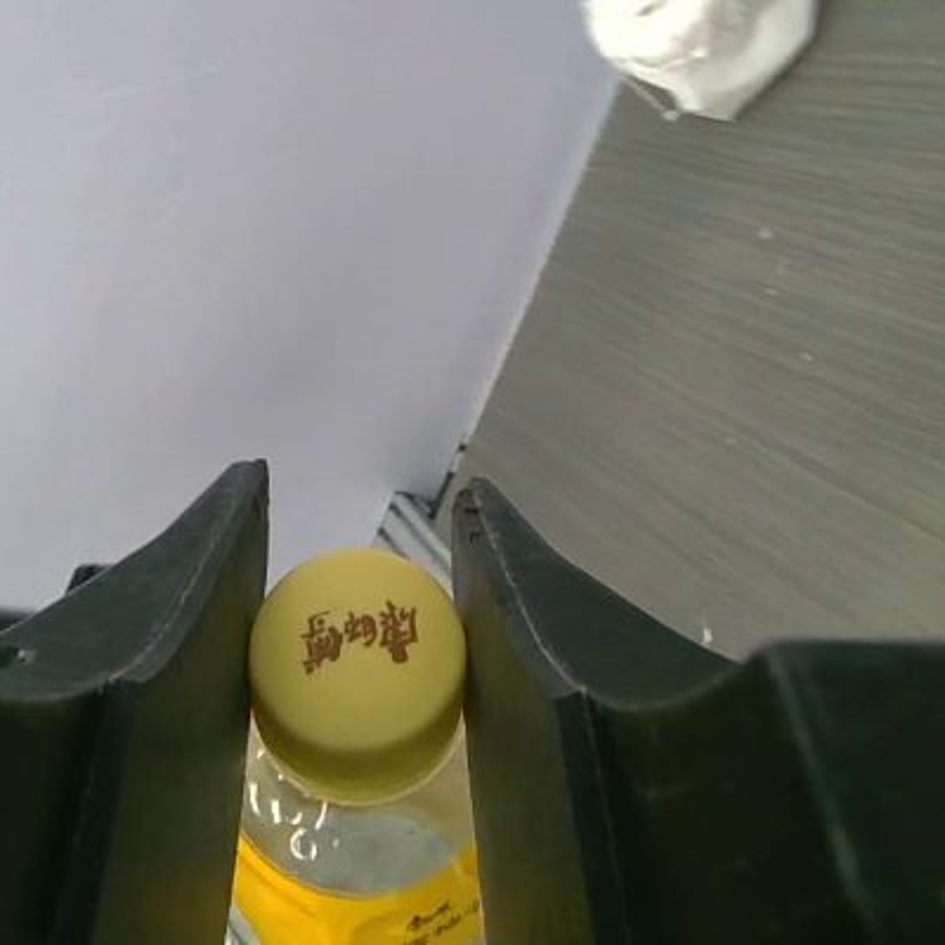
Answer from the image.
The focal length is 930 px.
### Any idea how wide the yellow cap is? No need to be exact. Write numbers in words.
three centimetres

### What's the distance from my viewpoint to the yellow cap? No need to be exact. Write numbers in words.
twelve centimetres

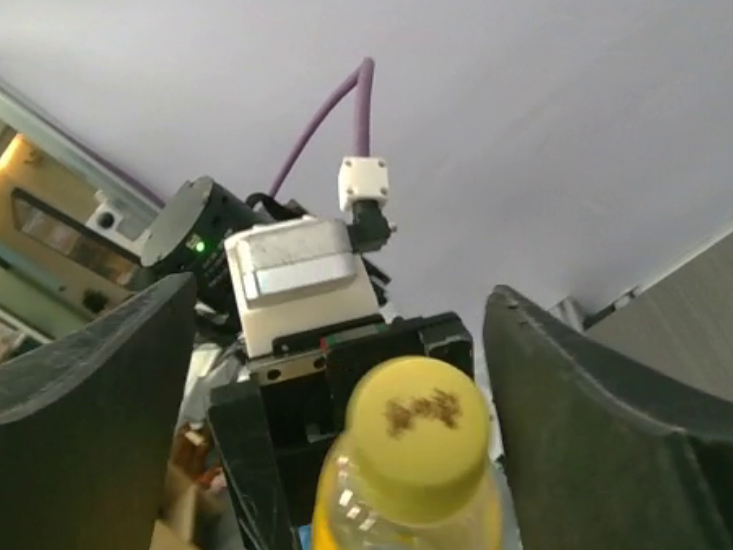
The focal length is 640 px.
### What's the distance from my viewpoint to the yellow cap? No need to be exact. Write numbers in words.
thirteen centimetres

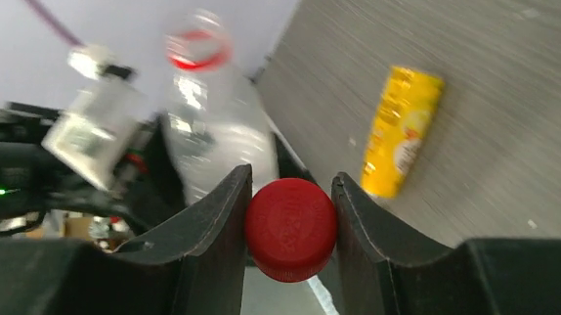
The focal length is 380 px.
### What's the distance from my viewpoint to the red cap near (291, 213)? No need to be exact. Write numbers in words.
twelve centimetres

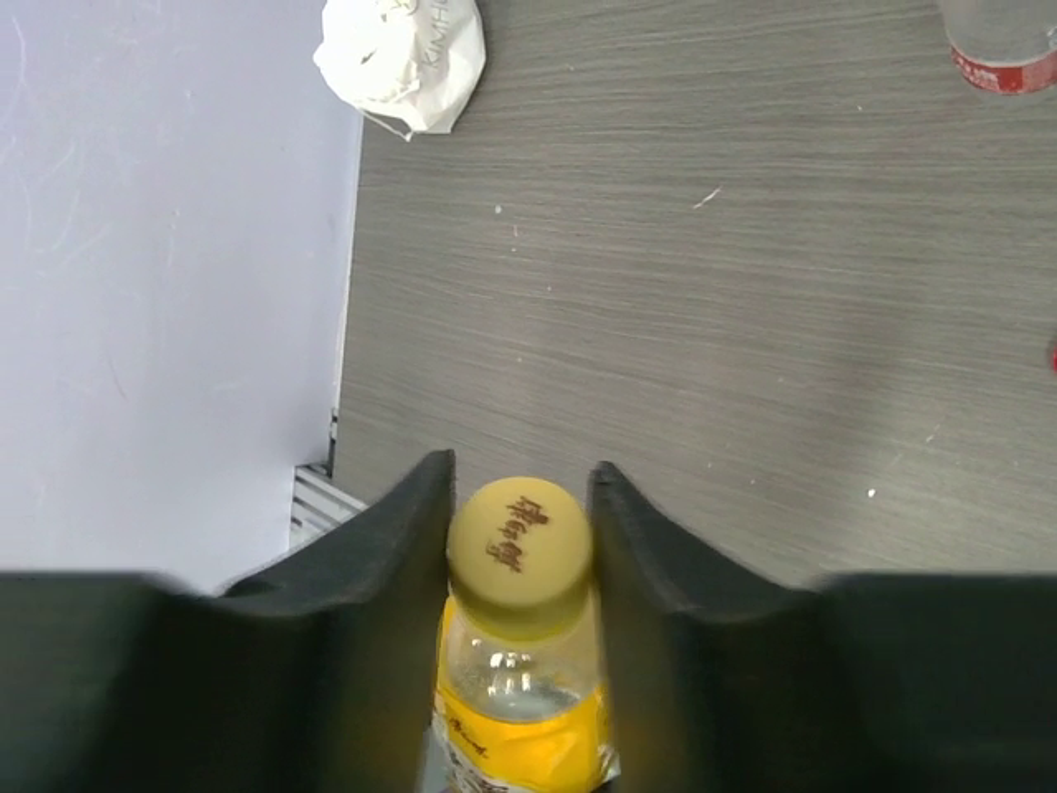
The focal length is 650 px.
### What's the distance from my viewpoint to the yellow cap? No need to be exact. Write numbers in words.
twelve centimetres

